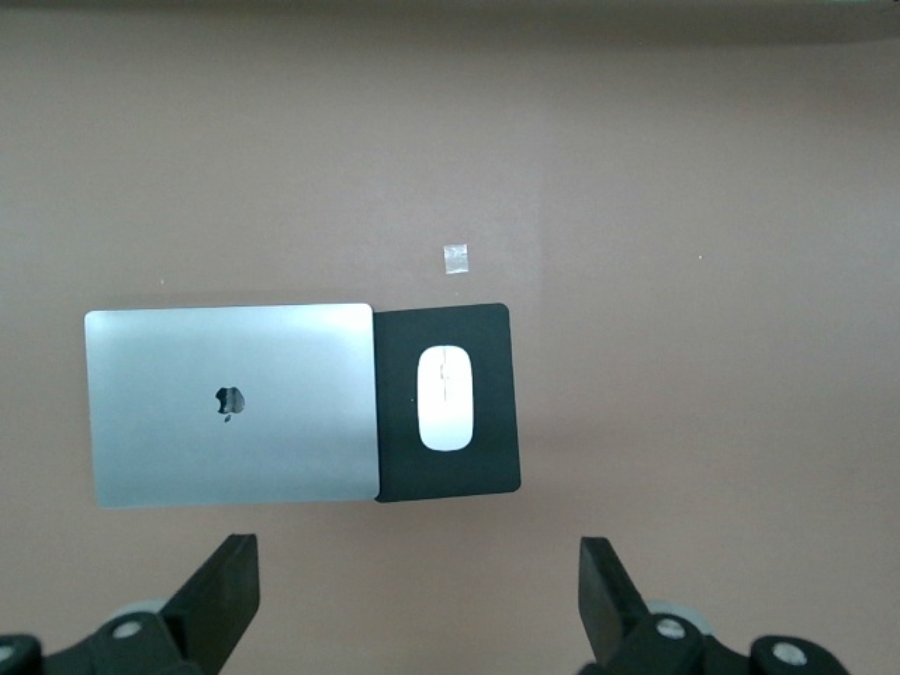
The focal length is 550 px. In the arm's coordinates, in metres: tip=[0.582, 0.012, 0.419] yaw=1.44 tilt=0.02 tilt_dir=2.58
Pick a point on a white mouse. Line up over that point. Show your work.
White mouse: pixel (445, 366)
Where the gripper would land: (442, 373)
Error right in the picture ≈ 0.002 m
Error up in the picture ≈ 0.007 m
Picture right, in the arm's axes = (cos(yaw), sin(yaw)) = (cos(1.44), sin(1.44)) = (0.130, 0.991)
Picture up, in the arm's axes = (-sin(yaw), cos(yaw)) = (-0.991, 0.130)
Move = error right × picture right + error up × picture up = 0.002 × (0.130, 0.991) + 0.007 × (-0.991, 0.130) = (-0.007, 0.003) m
Goal = tip + move = (0.582, 0.012) + (-0.007, 0.003) = (0.575, 0.015) m
Length of the move = √((-0.007)² + 0.003²) = 0.008 m
Already lined up (within 0.02 m)? 0.008 < 0.02, so yes
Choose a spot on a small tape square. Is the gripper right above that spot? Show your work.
Small tape square: pixel (457, 252)
Where the gripper would land: (442, 373)
Error right in the picture ≈ 0.017 m
Error up in the picture ≈ 0.128 m
Picture right, in the arm's axes = (cos(yaw), sin(yaw)) = (cos(1.44), sin(1.44)) = (0.130, 0.991)
Picture up, in the arm's axes = (-sin(yaw), cos(yaw)) = (-0.991, 0.130)
Move = error right × picture right + error up × picture up = 0.017 × (0.130, 0.991) + 0.128 × (-0.991, 0.130) = (-0.125, 0.033) m
Goal = tip + move = (0.582, 0.012) + (-0.125, 0.033) = (0.457, 0.045) m
Length of the move = √((-0.125)² + 0.033²) = 0.129 m
Lined up (within 0.02 m)? 0.129 ≥ 0.02, so no
